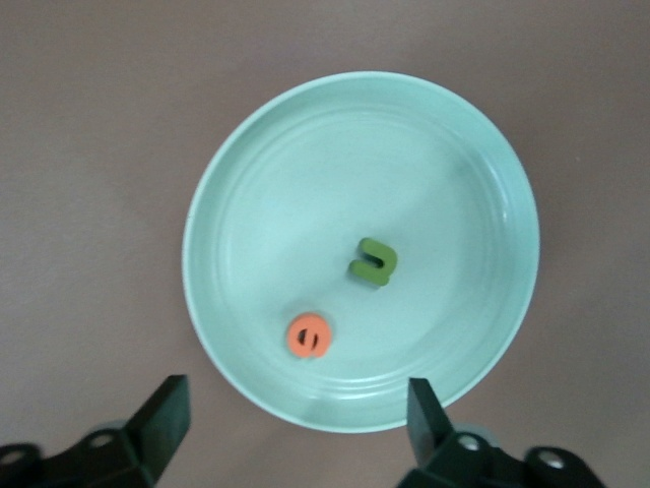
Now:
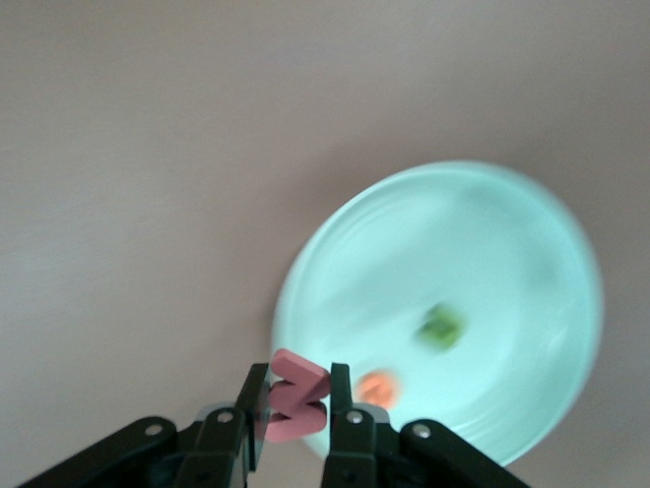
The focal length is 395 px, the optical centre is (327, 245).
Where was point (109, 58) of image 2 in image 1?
out of view
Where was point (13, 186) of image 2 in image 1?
out of view
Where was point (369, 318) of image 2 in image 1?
[285, 256]
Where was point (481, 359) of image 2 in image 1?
[424, 290]
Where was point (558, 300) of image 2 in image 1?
[501, 211]
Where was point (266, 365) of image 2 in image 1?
on the gripper
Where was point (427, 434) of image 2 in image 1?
on the gripper
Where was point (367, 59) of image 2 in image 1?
out of view
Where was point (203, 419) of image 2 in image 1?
on the gripper
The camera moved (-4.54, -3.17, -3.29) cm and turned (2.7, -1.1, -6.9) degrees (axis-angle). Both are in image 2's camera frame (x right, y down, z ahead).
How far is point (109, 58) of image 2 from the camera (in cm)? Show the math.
In image 1: out of view, so can't triangulate
Depth ~ 21.2 cm
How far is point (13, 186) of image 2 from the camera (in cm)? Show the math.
In image 1: out of view, so can't triangulate
Depth ~ 21.4 cm
